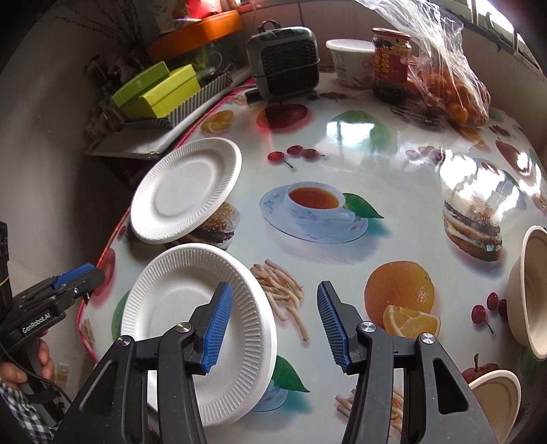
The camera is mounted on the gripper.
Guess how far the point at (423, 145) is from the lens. 21.0 cm.
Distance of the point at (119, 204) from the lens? 87.7 cm.
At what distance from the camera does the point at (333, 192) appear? 20.5 cm.
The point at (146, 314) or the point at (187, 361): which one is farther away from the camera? The point at (146, 314).
